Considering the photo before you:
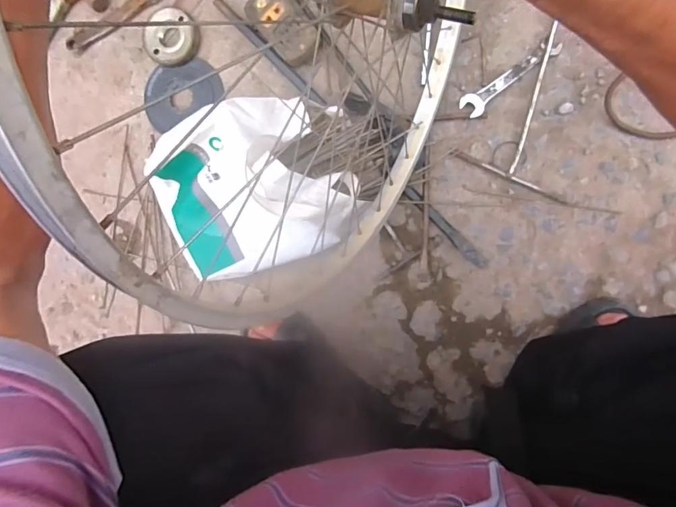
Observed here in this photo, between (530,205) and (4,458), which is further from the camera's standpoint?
(530,205)

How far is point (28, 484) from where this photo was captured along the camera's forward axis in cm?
20.6

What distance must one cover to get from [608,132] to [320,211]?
41.7cm

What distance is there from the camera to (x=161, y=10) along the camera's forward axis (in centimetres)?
67.2

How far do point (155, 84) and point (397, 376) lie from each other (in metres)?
0.594

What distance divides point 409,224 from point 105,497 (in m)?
0.482

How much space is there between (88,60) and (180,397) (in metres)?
0.660

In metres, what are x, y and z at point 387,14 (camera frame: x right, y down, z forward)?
(0.037, -0.176, 0.299)

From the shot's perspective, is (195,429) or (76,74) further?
(76,74)

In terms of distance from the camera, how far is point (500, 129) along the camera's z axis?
0.584 m

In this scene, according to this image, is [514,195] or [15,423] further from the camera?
[514,195]

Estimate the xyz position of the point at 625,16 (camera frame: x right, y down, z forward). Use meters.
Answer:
(0.123, -0.101, 0.164)

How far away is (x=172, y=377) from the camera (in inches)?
12.33

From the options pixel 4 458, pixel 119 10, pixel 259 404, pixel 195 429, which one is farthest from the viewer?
pixel 119 10

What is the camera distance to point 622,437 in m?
0.308

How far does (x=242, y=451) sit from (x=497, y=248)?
17.15 inches

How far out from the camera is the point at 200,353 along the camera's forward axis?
13.60 inches

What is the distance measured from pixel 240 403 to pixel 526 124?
0.502 metres

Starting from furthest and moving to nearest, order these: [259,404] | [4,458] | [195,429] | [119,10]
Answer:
[119,10], [259,404], [195,429], [4,458]

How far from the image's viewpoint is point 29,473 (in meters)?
0.208

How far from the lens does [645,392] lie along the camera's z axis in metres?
0.296

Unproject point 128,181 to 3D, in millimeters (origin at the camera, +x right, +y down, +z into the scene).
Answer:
(-339, -122, 736)

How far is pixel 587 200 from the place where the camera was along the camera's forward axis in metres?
0.569
